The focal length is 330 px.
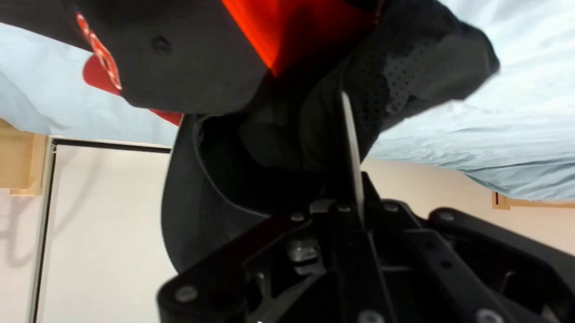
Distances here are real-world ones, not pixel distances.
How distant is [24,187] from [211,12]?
1053 mm

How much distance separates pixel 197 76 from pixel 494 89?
50.2 centimetres

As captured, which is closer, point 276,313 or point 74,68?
point 276,313

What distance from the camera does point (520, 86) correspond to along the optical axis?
19.57 inches

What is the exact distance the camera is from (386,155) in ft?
4.094

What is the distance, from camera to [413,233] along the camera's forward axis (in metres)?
0.103

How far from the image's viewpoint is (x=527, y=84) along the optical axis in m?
0.488

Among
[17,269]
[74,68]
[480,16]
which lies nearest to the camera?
[480,16]

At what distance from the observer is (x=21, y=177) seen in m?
0.902

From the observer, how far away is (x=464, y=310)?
71mm

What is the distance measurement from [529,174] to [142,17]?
1.525 metres

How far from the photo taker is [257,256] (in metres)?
0.098

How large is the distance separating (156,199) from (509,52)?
1429 millimetres

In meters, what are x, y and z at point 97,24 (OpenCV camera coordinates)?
(-0.099, -0.072, 0.177)

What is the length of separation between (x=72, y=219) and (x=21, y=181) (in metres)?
0.525

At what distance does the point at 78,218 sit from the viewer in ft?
4.513

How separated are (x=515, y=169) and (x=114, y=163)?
5.451 feet

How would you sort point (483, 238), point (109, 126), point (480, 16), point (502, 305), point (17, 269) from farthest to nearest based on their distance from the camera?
1. point (17, 269)
2. point (109, 126)
3. point (480, 16)
4. point (483, 238)
5. point (502, 305)

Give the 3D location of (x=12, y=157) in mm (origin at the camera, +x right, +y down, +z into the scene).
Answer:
(-679, -9, 834)

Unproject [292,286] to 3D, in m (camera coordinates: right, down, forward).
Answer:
(0.002, 0.044, 0.119)

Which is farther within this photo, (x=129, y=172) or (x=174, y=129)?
(x=129, y=172)

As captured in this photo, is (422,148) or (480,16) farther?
(422,148)

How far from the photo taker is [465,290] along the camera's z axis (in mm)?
77
